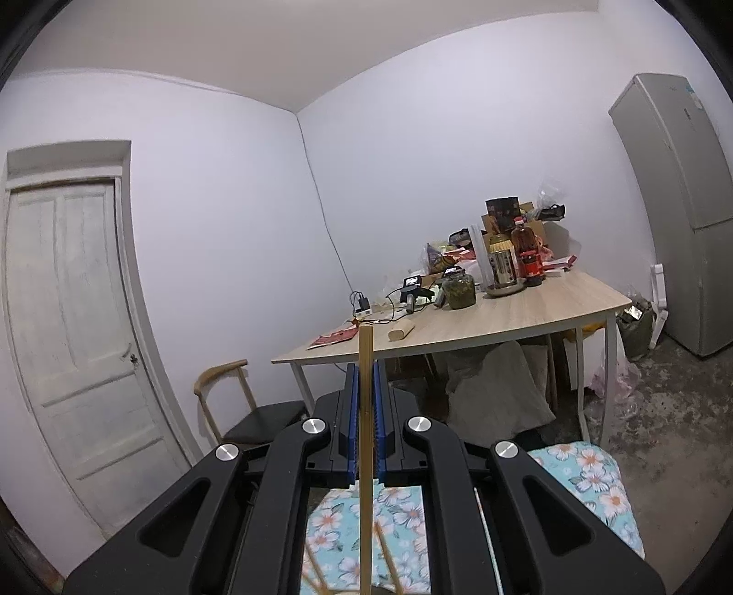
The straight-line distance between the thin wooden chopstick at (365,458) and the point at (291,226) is 210.7 cm.
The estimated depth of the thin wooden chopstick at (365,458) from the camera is 11.1 cm.
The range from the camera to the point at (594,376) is 105.4 cm.
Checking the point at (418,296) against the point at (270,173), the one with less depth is the point at (418,296).
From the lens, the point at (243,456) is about 6.6 cm away.
